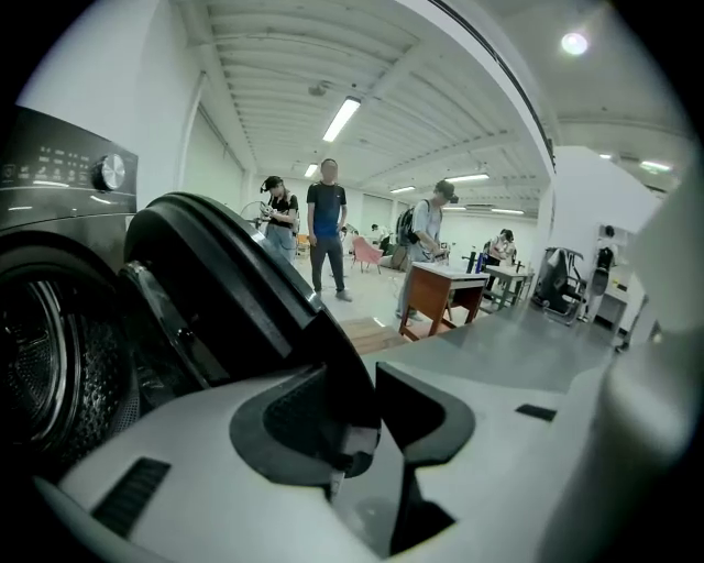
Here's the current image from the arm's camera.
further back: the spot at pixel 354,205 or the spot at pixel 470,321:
spot at pixel 354,205
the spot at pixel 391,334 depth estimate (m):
1.4
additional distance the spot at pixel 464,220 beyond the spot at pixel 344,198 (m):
3.4
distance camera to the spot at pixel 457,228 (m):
5.7
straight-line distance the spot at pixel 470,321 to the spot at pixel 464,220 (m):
5.9
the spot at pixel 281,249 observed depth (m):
2.1
